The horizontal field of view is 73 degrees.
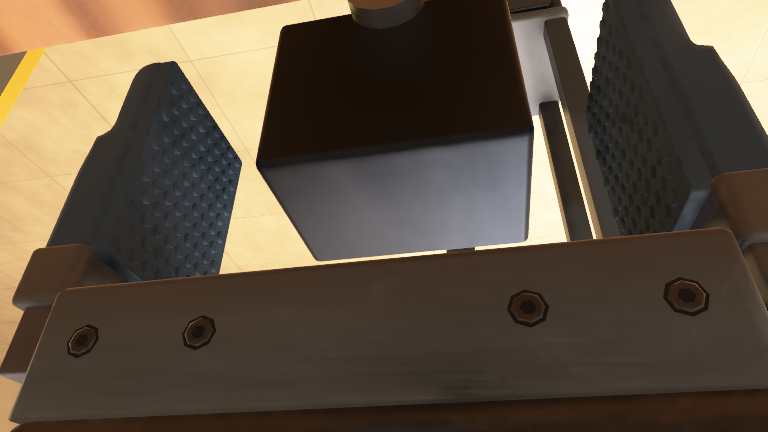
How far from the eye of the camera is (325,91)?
121 millimetres

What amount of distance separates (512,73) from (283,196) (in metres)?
0.058

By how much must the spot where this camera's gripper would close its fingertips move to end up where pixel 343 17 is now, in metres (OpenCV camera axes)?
(-0.013, -0.021, 0.008)

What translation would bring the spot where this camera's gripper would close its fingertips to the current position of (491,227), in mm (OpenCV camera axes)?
(25, 34, 4)

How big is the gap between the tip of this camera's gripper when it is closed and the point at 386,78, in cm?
0.9

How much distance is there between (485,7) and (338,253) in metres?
0.074

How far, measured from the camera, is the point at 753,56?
4.018 ft

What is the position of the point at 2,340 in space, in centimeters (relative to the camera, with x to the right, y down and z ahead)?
(-208.1, 67.9, 282.0)

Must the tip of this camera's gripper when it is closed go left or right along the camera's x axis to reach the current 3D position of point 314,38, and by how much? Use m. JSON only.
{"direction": "left", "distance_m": 0.020}

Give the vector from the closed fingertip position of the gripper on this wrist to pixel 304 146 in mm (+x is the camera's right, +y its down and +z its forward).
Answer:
(-19, 16, -15)

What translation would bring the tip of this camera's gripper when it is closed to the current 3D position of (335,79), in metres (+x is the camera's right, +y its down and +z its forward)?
(-0.013, -0.001, -0.005)

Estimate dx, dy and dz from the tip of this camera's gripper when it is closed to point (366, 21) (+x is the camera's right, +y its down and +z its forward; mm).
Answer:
(-6, -18, 2)

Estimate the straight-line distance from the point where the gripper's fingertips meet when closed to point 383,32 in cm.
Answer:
1.5

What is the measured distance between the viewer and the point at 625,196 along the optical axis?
107 millimetres

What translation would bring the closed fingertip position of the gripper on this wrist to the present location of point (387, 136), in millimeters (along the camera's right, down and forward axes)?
(-1, 14, -19)

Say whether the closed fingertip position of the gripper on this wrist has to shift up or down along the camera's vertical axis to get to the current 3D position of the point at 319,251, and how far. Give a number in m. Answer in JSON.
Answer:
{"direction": "down", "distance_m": 0.041}

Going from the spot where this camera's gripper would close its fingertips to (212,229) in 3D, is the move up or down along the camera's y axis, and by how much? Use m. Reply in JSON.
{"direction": "down", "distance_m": 0.035}

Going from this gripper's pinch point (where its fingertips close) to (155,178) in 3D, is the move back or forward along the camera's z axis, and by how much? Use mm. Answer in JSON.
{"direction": "back", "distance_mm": 20}

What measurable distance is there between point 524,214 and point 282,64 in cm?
7.1

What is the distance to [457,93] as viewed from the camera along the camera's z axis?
0.112m
